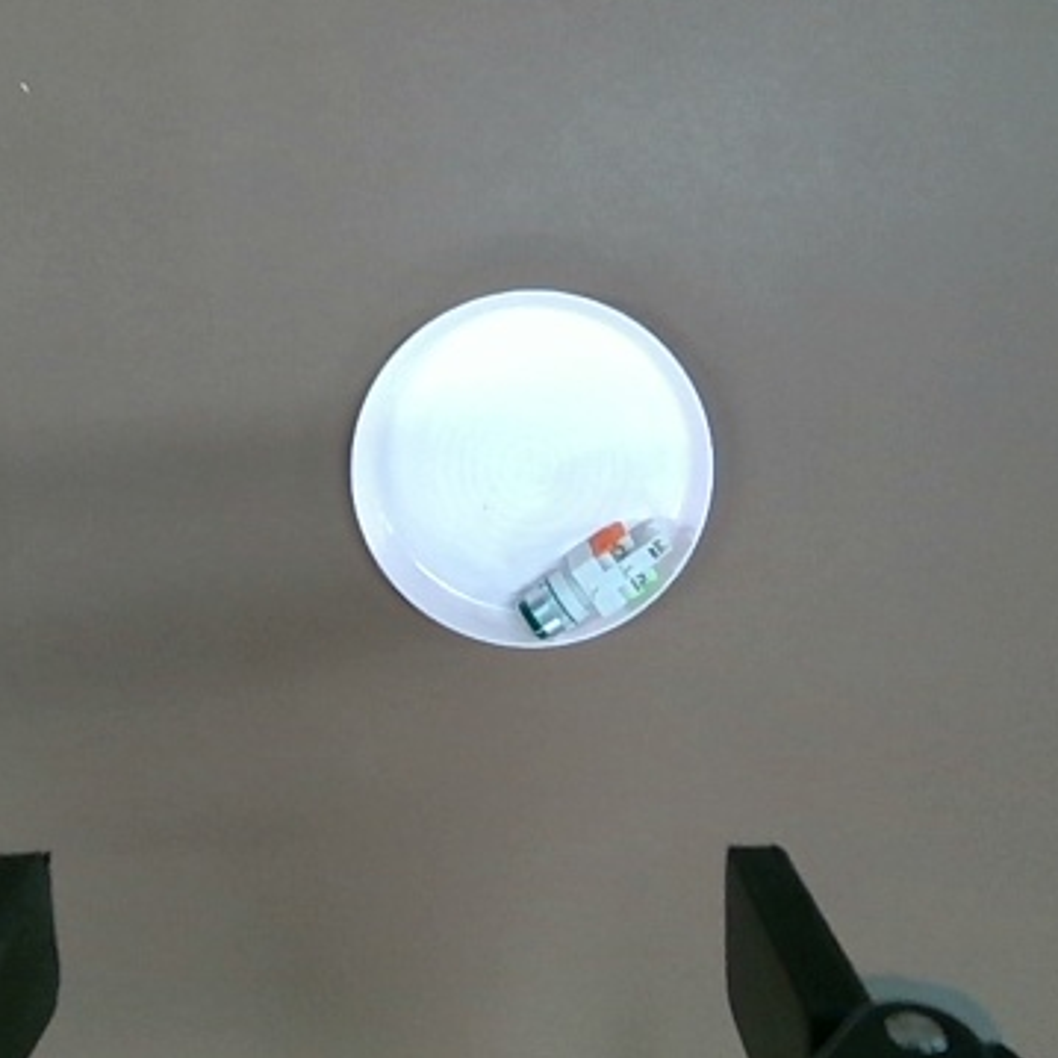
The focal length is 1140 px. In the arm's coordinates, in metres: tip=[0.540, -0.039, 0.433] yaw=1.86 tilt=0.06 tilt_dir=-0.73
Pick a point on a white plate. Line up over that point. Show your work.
White plate: pixel (534, 419)
Going straight down, the gripper lands at: (477, 448)
Gap right in the picture ≈ 0.030 m
Gap up in the picture ≈ 0.015 m
Picture right, in the arm's axes = (cos(yaw), sin(yaw)) = (cos(1.86), sin(1.86)) = (-0.285, 0.958)
Picture up, in the arm's axes = (-sin(yaw), cos(yaw)) = (-0.958, -0.285)
Move = gap right · picture right + gap up · picture up = 0.030 · (-0.285, 0.958) + 0.015 · (-0.958, -0.285) = (-0.023, 0.024) m
Target = tip + move = (0.540, -0.039) + (-0.023, 0.024) = (0.517, -0.015) m
Distance to move = √((-0.023)² + 0.024²) = 0.033 m
Lined up before the move (within 0.02 m)? 0.033 ≥ 0.02, so no
